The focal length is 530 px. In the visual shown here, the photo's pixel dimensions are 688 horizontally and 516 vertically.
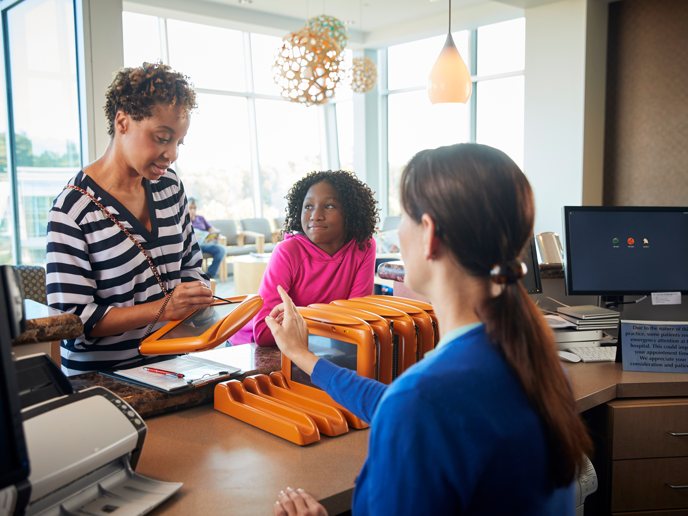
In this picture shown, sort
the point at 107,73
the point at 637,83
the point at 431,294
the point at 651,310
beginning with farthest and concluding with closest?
the point at 637,83 → the point at 107,73 → the point at 651,310 → the point at 431,294

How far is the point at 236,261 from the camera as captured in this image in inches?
222

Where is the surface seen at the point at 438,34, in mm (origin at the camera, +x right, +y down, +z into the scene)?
(1419, -3352, 7996)

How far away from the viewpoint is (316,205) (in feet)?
7.53

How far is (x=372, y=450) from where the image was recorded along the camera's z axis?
712mm

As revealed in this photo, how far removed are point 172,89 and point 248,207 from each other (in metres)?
7.76

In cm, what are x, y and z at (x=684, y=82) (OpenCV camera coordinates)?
(348, -179, 554)

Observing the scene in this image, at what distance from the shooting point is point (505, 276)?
2.41 feet

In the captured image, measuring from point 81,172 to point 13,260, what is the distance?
3131mm

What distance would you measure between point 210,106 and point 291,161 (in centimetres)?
174

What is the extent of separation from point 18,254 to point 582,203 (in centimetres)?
540

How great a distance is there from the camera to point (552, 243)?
2677 mm

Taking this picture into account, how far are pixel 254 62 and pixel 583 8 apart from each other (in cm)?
510

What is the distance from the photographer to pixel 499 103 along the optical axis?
7.93 m

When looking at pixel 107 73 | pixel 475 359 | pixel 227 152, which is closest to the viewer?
pixel 475 359

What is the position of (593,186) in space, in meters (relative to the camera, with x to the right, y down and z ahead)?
(2.76, -0.79, 5.96)

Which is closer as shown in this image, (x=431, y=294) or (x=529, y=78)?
(x=431, y=294)

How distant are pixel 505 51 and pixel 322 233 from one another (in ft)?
21.8

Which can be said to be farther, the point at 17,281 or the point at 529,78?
the point at 529,78

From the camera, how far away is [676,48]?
558 centimetres

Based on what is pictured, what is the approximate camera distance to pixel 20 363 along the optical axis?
36.4 inches

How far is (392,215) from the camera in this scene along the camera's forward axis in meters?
9.59

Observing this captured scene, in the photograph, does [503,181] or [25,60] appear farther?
[25,60]
